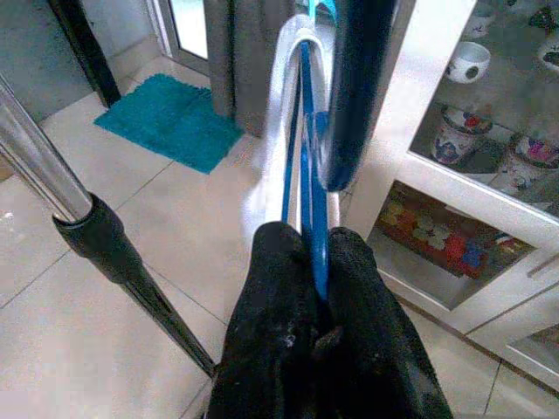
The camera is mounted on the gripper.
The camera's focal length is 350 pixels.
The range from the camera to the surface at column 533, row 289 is 59 centimeters.
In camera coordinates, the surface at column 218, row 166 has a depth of 112 centimeters.
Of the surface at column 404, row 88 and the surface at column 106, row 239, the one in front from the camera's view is the surface at column 106, row 239.
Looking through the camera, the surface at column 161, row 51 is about 142 centimeters away.
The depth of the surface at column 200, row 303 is 88 centimeters.
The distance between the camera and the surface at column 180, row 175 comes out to 109 centimeters.
